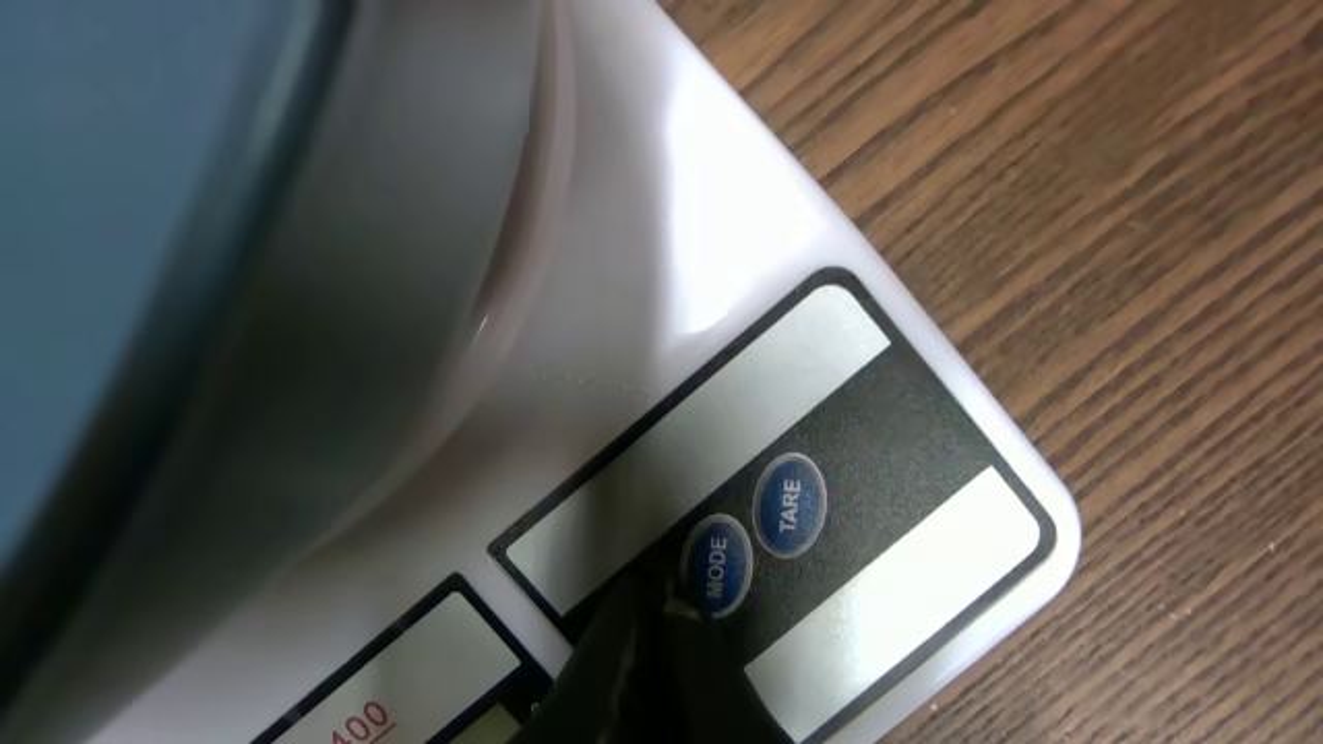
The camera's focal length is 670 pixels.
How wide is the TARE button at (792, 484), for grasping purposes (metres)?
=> 0.011 m
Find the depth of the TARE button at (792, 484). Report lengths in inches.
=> 4.0 in
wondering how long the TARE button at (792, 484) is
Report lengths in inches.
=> 0.6 in
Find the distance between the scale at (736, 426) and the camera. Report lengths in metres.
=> 0.101 m
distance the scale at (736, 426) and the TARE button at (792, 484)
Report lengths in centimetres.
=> 1.2 cm
